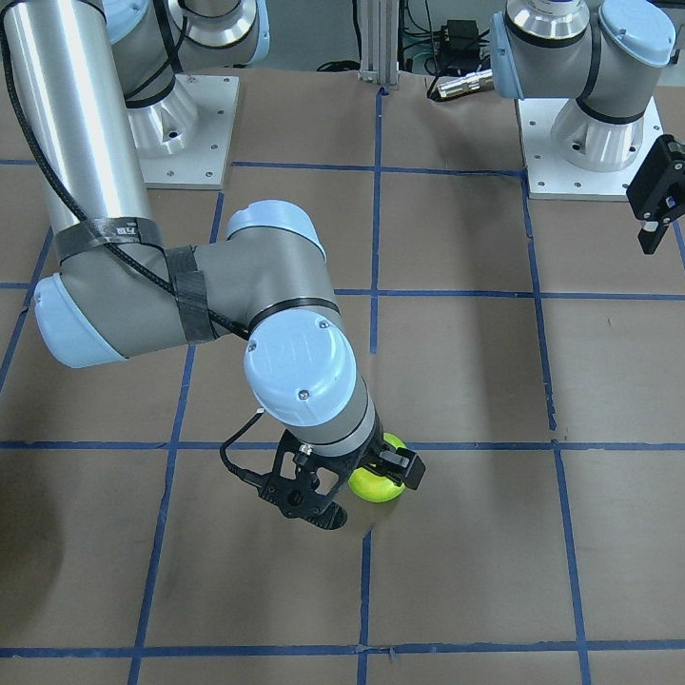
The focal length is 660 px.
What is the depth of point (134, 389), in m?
0.875
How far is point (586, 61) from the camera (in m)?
0.939
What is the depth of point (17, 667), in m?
0.712
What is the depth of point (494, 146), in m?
1.134
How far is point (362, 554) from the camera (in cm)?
78.6
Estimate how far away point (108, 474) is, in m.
0.822
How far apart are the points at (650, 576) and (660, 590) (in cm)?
1.9
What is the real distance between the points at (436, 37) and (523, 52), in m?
1.486
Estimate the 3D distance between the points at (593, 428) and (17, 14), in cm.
74.6
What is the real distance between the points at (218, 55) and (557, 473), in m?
0.754
